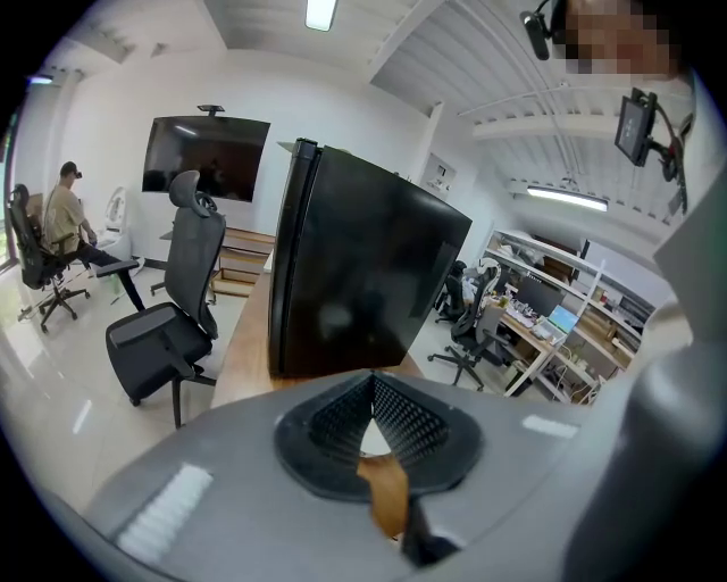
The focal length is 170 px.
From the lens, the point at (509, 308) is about 1.80 m away.
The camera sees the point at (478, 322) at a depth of 1.39 m.
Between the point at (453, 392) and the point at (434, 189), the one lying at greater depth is the point at (434, 189).
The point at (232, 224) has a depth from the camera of 1.47 m.
